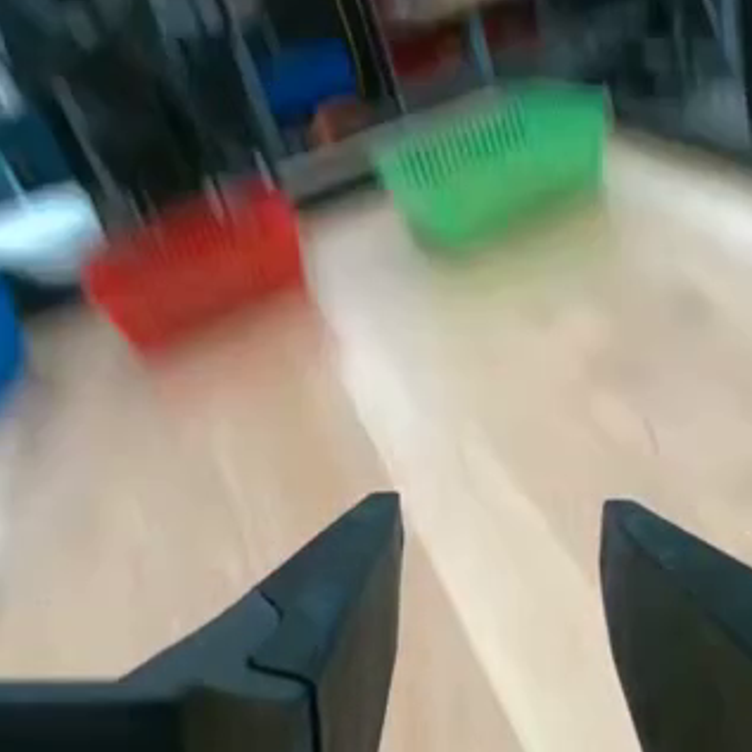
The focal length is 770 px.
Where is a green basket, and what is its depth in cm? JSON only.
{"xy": [456, 202], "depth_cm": 51.3}
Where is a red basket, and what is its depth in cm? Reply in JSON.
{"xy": [238, 262], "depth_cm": 51.9}
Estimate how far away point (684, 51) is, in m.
3.598
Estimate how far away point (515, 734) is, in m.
0.230
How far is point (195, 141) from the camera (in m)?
0.626
